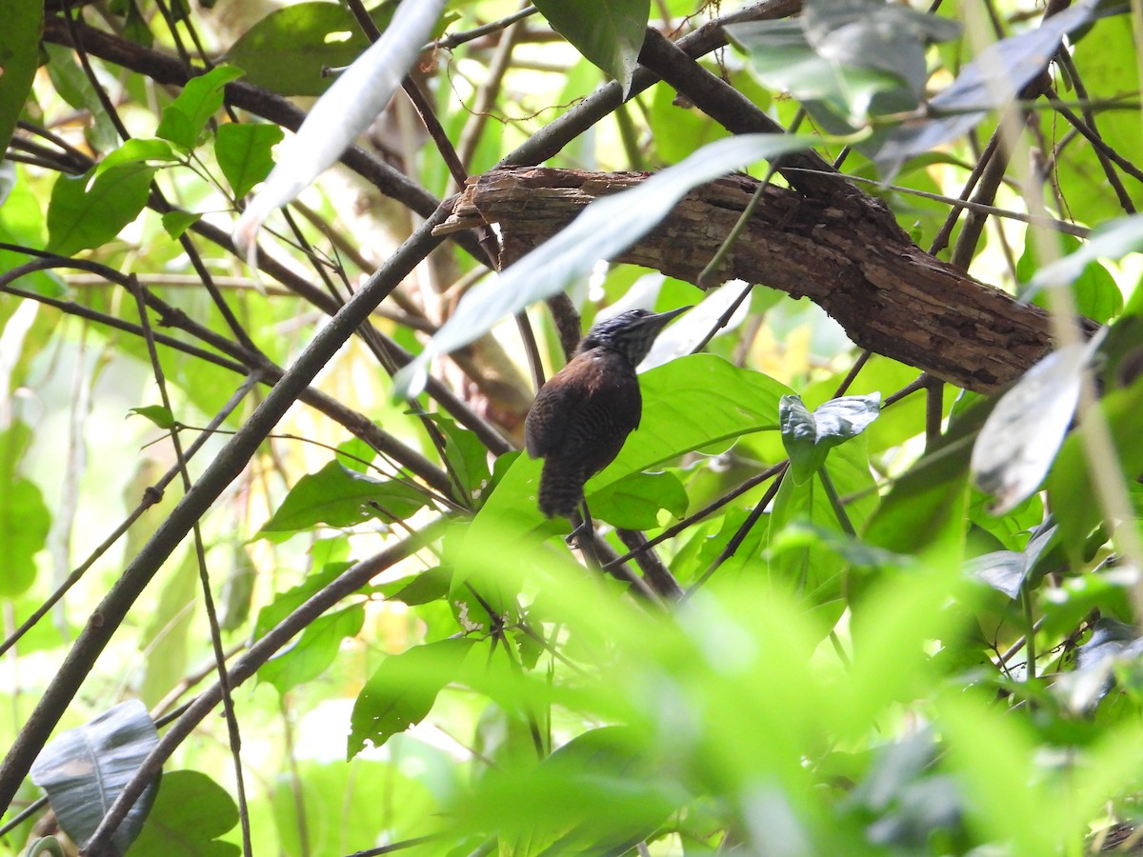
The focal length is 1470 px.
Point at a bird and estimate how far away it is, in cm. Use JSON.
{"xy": [590, 407], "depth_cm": 78.2}
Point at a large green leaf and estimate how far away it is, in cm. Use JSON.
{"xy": [343, 501], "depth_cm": 81.3}
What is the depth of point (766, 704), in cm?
42.8
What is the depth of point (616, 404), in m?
0.790
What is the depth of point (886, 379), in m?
0.993
